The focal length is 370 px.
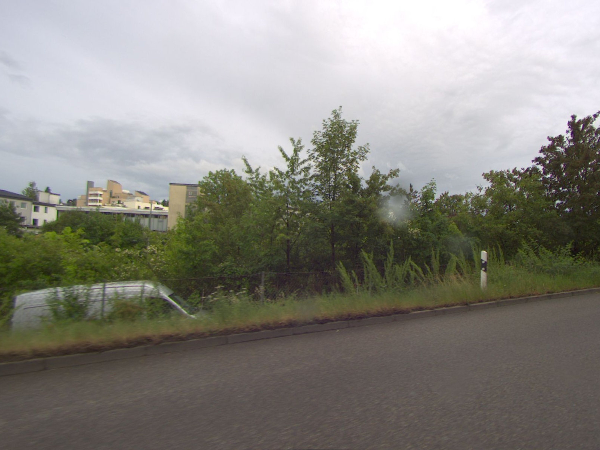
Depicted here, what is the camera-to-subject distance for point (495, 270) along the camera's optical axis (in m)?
9.57

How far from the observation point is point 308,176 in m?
14.7

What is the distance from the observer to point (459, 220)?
1512 centimetres

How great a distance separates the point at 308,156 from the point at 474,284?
7.73m

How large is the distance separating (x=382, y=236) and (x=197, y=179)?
49507mm

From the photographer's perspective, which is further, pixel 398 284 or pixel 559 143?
pixel 559 143

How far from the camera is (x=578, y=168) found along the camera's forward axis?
14.8 metres

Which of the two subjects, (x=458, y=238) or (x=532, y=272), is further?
(x=458, y=238)

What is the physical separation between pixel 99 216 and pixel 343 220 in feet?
172

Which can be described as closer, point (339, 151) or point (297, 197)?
point (297, 197)

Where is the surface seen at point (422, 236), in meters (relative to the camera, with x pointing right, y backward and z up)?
(4.98, -14.86, -0.46)

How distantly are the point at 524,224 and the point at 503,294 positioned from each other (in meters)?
7.26

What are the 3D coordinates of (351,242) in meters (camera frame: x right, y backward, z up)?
(2.34, -16.71, -0.79)

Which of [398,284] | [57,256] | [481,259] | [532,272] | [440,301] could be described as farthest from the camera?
[57,256]

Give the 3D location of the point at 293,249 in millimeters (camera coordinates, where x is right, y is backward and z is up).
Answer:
(-242, -15180, -984)

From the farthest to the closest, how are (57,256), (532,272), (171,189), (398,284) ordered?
(171,189) → (57,256) → (532,272) → (398,284)

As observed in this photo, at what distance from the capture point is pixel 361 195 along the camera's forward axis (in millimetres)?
13236

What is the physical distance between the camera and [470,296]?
7662mm

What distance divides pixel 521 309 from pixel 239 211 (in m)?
13.2

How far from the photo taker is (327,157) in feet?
51.0

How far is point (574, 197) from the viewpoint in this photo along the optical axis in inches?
564

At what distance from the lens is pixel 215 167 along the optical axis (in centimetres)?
6028

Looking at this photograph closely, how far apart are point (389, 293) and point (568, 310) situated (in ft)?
11.9
